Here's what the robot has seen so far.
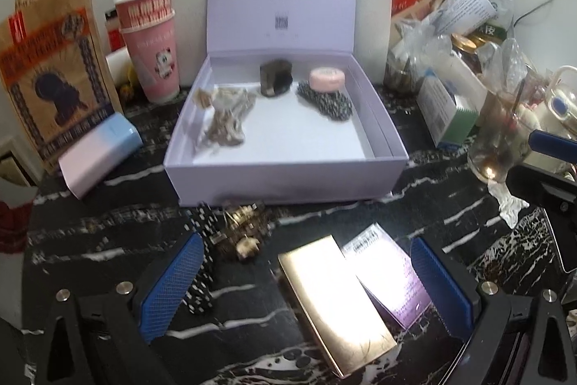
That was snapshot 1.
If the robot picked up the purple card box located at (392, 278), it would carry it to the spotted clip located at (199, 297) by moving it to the left in the frame.
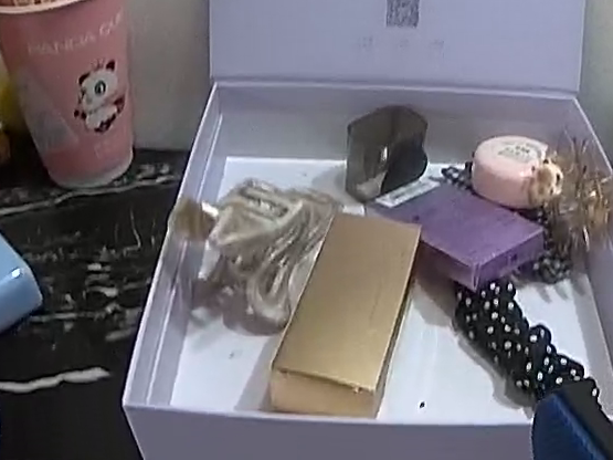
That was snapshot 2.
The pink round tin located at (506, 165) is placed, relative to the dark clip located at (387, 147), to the right in this shot.
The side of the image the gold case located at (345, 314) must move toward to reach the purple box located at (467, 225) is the right.
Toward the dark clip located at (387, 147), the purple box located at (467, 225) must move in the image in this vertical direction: up.
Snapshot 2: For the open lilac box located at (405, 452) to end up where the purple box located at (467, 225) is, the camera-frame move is 5.1 centimetres to the right, 8.1 centimetres up and 9.5 centimetres forward.
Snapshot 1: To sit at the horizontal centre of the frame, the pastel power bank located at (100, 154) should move right.
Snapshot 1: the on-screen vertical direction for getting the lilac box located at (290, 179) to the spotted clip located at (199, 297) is down
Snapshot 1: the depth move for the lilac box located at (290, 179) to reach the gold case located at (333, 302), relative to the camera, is closer
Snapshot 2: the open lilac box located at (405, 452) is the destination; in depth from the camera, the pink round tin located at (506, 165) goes closer
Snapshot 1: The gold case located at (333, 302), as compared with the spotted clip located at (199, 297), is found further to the right in the image.
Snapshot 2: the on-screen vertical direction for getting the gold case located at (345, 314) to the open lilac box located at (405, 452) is down
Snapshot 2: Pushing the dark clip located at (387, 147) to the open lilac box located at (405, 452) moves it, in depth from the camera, closer
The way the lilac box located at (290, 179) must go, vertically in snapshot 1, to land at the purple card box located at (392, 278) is down.
